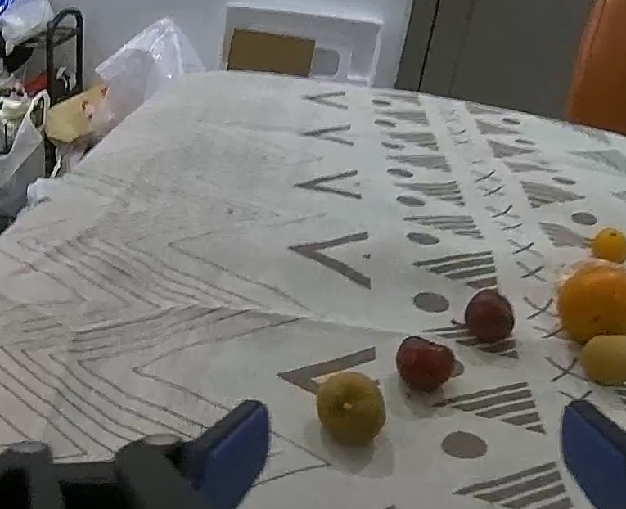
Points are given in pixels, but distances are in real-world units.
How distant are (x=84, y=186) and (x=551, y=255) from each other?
0.955 ft

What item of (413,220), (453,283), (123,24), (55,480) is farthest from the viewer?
(123,24)

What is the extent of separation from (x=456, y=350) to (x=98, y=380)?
0.16 meters

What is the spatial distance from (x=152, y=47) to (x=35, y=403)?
1508 mm

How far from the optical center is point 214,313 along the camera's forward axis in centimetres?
27.9

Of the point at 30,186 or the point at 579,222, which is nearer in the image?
the point at 579,222

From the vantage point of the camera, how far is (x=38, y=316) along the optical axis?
0.26 metres

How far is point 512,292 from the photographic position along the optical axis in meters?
0.32

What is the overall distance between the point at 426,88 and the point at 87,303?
164.0cm

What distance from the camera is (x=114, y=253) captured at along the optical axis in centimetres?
30.7

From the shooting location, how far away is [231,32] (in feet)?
5.52

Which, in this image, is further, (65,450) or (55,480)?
(65,450)

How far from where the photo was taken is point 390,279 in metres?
0.32

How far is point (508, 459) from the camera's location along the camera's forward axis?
0.22m

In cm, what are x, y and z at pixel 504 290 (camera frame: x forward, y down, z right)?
(32.1, 1.9, 10.4)

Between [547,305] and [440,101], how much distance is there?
0.31 m

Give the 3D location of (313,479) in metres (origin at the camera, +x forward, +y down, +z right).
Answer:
(0.209, 0.080, -0.002)

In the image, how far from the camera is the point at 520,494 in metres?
0.21

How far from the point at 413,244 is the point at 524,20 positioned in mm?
1556

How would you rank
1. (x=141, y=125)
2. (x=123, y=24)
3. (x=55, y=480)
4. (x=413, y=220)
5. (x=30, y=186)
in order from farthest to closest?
(x=123, y=24)
(x=30, y=186)
(x=141, y=125)
(x=413, y=220)
(x=55, y=480)

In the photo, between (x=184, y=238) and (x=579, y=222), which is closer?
(x=184, y=238)

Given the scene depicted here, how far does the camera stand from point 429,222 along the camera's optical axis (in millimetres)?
361

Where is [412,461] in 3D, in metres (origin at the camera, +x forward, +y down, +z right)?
(0.221, 0.079, 0.036)
